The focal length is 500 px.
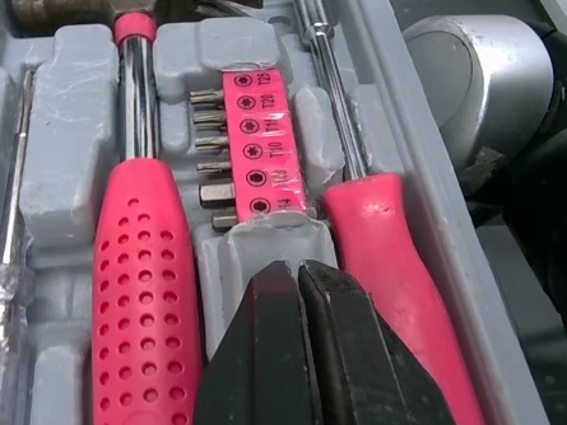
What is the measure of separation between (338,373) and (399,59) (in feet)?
0.32

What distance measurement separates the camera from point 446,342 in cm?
9.5

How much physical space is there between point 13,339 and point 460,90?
21.9 cm

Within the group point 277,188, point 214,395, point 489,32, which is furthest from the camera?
point 489,32

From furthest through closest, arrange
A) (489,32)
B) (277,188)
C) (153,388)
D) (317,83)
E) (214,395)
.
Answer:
(489,32), (317,83), (277,188), (153,388), (214,395)

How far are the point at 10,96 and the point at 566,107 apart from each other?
0.739 ft

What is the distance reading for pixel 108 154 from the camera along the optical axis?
120 millimetres

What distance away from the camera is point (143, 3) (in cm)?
14.1

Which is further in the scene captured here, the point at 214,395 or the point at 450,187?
the point at 450,187

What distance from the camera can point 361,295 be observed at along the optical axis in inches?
3.26

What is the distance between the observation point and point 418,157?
0.389 feet

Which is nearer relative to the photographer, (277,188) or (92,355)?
(92,355)

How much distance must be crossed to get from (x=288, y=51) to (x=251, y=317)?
0.309 ft

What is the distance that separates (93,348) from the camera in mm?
95

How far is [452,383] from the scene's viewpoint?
0.09 meters

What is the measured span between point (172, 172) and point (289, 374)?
69mm

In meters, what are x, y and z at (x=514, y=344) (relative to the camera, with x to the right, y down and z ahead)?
(0.043, 0.025, 0.097)

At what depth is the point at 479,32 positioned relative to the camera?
24.2 centimetres

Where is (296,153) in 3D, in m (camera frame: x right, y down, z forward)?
(0.003, -0.014, 0.120)

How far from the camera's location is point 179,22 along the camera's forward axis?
0.15m

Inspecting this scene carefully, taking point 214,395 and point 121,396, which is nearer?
point 214,395

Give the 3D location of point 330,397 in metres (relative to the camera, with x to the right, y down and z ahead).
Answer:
(0.006, 0.023, 0.061)

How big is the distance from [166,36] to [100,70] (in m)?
0.02
